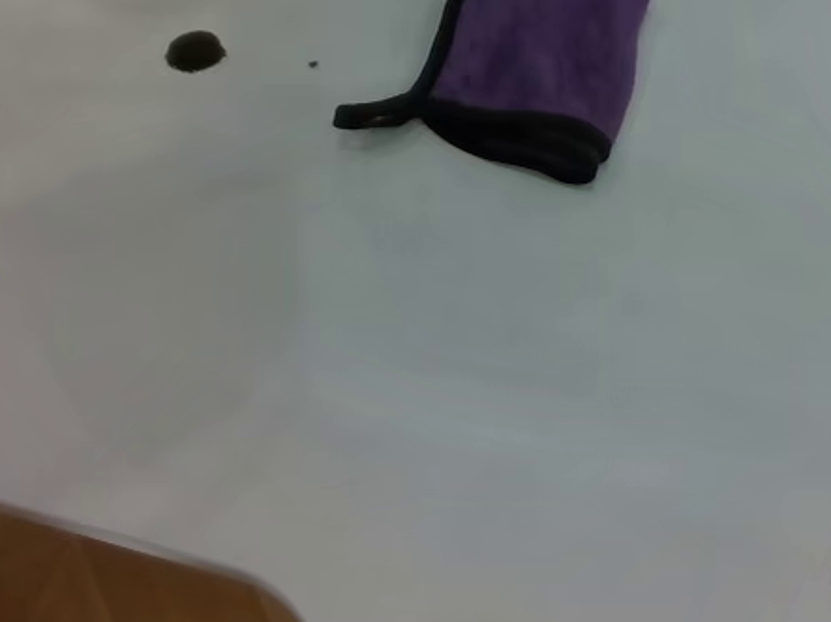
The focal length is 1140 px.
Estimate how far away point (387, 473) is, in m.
0.469
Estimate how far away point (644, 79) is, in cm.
58.8
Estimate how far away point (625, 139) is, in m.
0.567
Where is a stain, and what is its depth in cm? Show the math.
Position in the image: (192, 51)
Edge pixels: (165, 60), (221, 44)
Span in the image = √((221 - 165)² + (60 - 44)²) = 58 px
Physical span ≈ 2.8 cm
Distance from the camera = focal length × physical span / span in the image = 1140 × 2.8 / 58 = 55.0 cm
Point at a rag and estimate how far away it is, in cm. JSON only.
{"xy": [533, 64], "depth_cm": 57.1}
